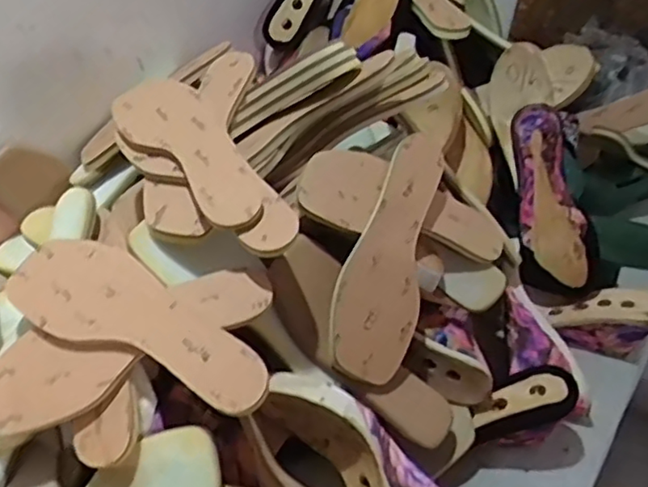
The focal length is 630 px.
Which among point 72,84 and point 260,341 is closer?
point 260,341

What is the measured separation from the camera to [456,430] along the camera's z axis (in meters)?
0.66

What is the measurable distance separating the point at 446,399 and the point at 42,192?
51.6cm

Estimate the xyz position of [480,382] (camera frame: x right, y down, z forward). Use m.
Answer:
(0.160, 0.142, 0.647)

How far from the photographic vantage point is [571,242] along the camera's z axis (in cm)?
75.4

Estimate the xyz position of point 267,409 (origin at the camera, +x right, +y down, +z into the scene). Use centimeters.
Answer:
(-5.4, 15.8, 60.3)

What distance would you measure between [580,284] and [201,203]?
48.0 centimetres

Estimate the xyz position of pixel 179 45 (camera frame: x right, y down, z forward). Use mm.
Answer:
(-208, -285, 913)

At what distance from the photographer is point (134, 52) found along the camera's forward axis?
805 mm

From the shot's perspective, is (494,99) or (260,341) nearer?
(260,341)

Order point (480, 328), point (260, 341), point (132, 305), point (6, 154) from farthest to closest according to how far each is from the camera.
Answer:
point (480, 328) > point (6, 154) > point (260, 341) > point (132, 305)

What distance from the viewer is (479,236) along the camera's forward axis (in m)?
0.67

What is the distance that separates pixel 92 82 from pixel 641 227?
29.79 inches

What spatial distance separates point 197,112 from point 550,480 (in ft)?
1.71

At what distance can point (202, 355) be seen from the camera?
0.51 m

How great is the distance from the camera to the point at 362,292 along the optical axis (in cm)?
58.9

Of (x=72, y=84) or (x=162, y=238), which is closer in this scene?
(x=162, y=238)

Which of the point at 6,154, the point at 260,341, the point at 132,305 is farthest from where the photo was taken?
the point at 6,154

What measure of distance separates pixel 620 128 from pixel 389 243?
1.784ft

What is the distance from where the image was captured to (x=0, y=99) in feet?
2.23

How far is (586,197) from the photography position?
903 millimetres

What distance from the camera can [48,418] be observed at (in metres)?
0.51

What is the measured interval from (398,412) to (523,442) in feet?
0.43
